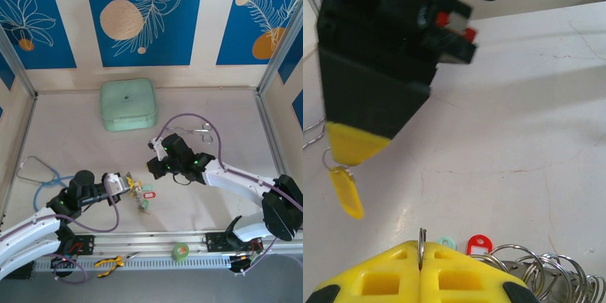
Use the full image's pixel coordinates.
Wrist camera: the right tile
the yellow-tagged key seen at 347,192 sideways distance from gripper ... Left 4.9 cm
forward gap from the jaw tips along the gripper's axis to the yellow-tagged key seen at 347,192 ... 7.9 cm
